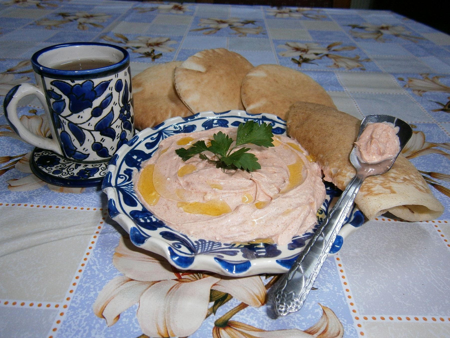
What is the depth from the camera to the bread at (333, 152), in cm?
33.2
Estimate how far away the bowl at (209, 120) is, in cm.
29.4
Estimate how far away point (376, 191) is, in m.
0.306
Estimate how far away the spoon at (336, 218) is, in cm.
24.7
